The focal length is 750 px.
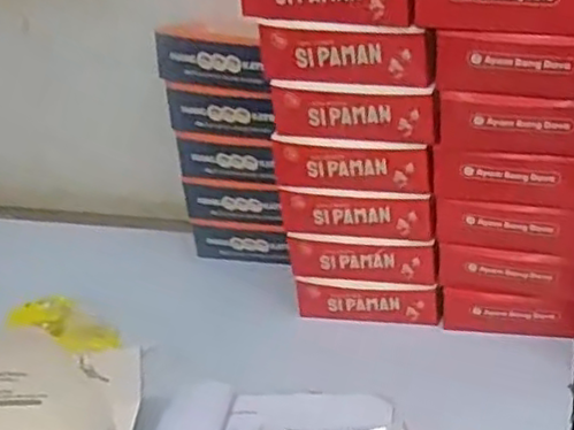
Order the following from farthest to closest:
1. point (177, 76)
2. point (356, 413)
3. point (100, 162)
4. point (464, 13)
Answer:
point (100, 162), point (177, 76), point (356, 413), point (464, 13)

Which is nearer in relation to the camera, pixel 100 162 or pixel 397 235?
pixel 397 235

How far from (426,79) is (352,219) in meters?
0.193

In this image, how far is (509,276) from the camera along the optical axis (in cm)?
85.3

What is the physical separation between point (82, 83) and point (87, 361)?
58.7cm

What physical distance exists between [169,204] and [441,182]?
0.572 meters

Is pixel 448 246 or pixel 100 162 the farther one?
pixel 100 162

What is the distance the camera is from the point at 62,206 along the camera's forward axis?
1.341 meters

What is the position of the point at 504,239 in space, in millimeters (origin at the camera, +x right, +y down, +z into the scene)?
(250, 28, 832)

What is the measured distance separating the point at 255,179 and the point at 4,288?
0.622 meters

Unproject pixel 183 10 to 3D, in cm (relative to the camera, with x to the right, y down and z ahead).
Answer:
(-13.5, -29.2, 116.3)

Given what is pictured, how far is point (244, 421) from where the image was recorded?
0.816m

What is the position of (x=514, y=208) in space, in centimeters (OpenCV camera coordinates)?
(25.4, -0.8, 80.6)

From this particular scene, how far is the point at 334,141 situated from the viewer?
85.0 cm

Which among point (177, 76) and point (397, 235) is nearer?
point (397, 235)

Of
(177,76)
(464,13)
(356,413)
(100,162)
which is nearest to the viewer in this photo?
(464,13)

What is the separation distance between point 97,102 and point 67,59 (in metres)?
0.075

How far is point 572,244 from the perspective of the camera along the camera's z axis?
795 millimetres

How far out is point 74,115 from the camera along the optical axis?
130.2 cm

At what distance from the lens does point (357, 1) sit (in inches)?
30.53

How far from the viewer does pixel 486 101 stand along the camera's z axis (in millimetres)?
760

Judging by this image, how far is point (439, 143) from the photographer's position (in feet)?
2.648

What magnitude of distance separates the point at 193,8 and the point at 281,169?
37.4 cm
